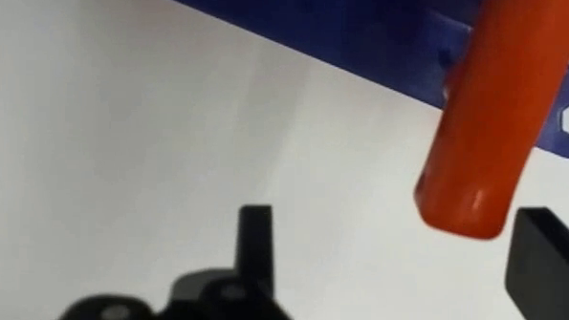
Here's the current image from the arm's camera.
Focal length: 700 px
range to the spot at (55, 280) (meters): 0.34
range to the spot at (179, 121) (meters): 0.30
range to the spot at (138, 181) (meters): 0.31
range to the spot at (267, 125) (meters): 0.30
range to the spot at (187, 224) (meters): 0.32
